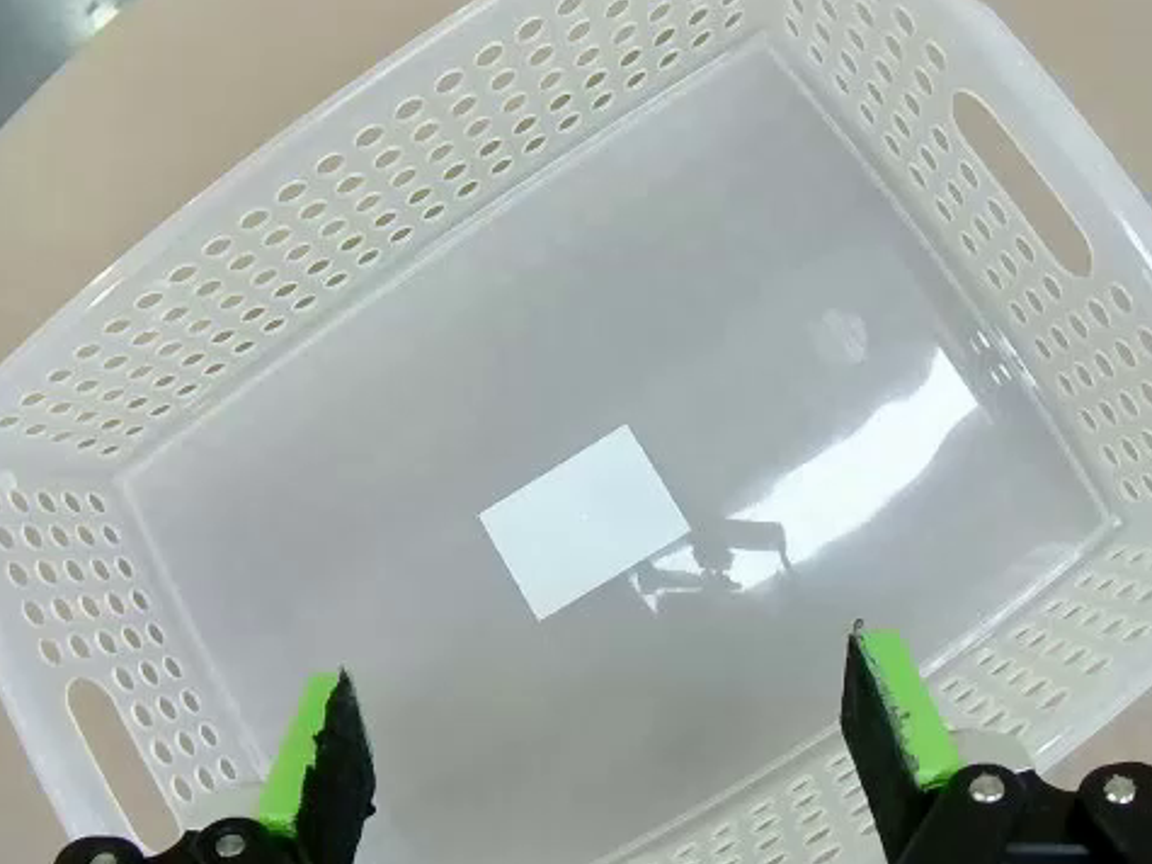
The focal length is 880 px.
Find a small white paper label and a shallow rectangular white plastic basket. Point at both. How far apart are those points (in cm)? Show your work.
Small white paper label: at (576, 518), depth ~ 24.5 cm
Shallow rectangular white plastic basket: at (403, 105), depth ~ 20.5 cm
Difference in the image plane ~ 11.3 cm
Depth difference = 24.5 - 20.5 = 4.0 cm
Distance = sqrt(difference in the image plane**2 + depth difference**2) = sqrt(11.3**2 + 4.0**2) = 12.0 cm
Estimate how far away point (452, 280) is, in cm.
25.6
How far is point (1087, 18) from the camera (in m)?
0.252
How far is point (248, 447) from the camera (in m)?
0.255
